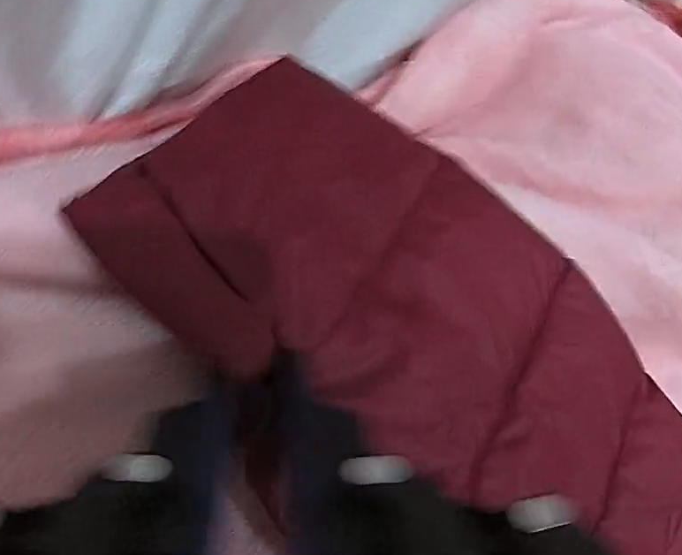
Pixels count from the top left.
Q1. Find the real distance, not the image one, between the point at column 54, row 39 and the point at column 104, row 518. [cm]
A1. 11.9

Q2. What distance is the point at column 382, row 368 from the camera at in cm?
A2. 13.6

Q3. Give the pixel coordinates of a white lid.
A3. white lid not found

Q4. Any jacket in view? Reply YES or NO.
A4. YES

